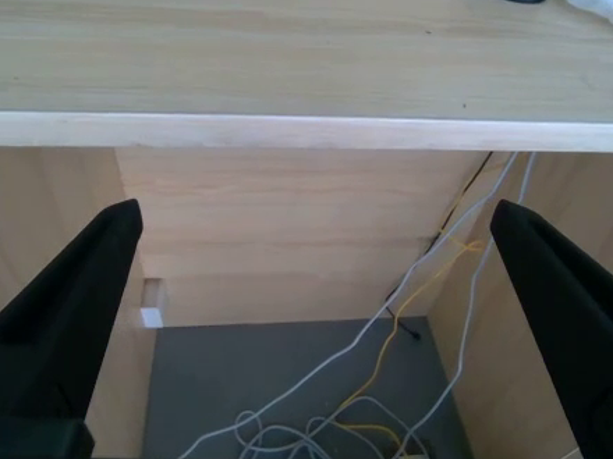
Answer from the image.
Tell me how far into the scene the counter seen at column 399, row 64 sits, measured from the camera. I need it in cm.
It's roughly 25.9 cm from the lens.
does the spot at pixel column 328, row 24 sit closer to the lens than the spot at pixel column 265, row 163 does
yes
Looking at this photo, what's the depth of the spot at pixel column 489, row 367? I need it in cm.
Looks like 97.1 cm.
